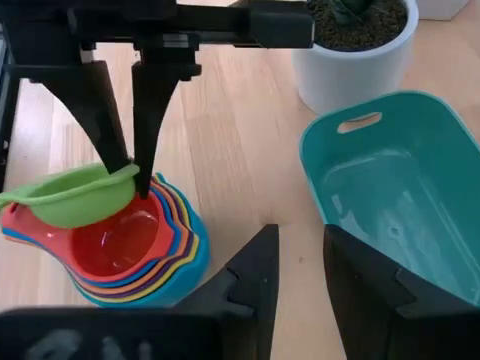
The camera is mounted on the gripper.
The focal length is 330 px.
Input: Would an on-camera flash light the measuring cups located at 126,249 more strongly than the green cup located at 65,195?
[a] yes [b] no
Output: [b]
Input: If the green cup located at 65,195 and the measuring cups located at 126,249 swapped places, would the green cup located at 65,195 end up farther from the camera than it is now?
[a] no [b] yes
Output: [b]
